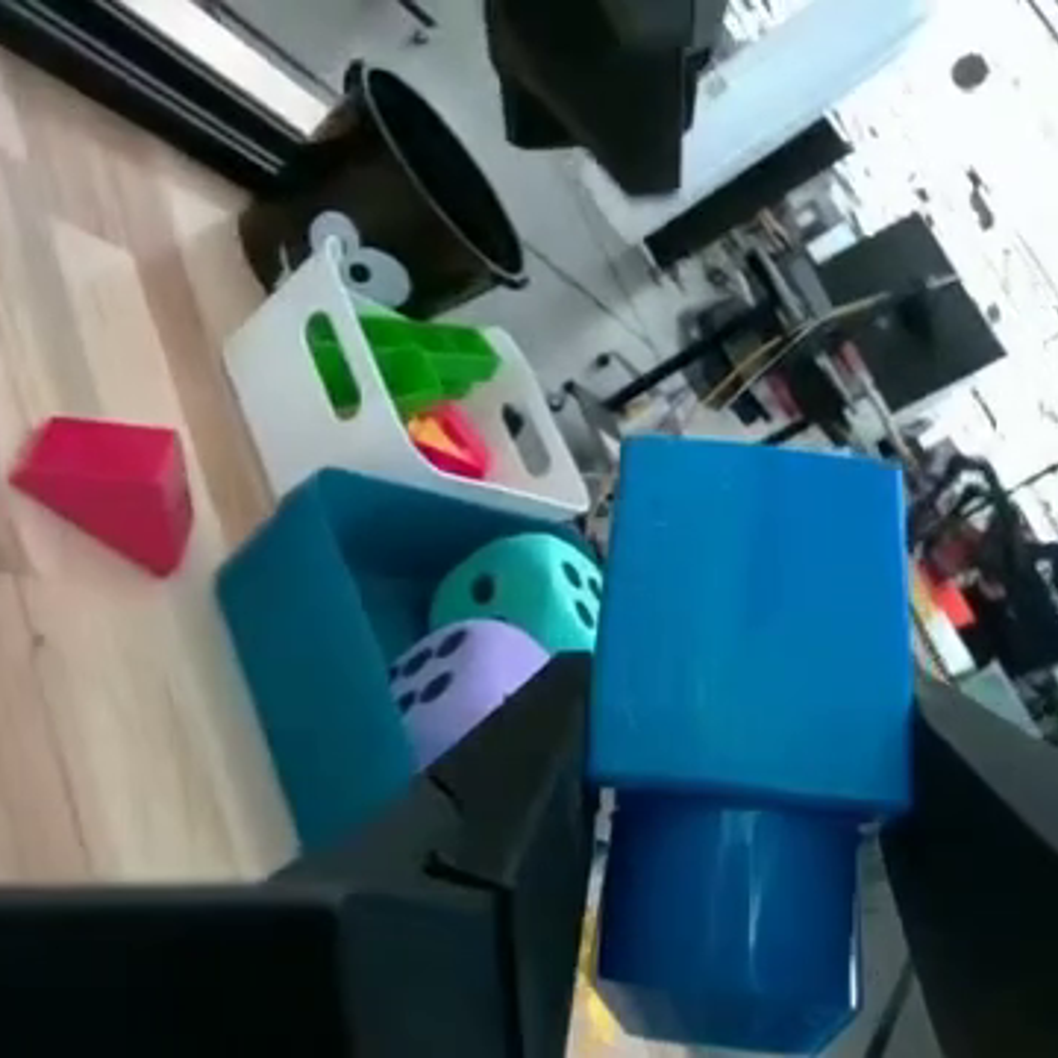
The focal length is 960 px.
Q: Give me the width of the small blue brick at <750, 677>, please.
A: 0.031 m or so.
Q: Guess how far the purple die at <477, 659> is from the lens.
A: It's roughly 0.388 m from the lens.
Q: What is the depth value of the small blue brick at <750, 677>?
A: It's about 0.093 m away.
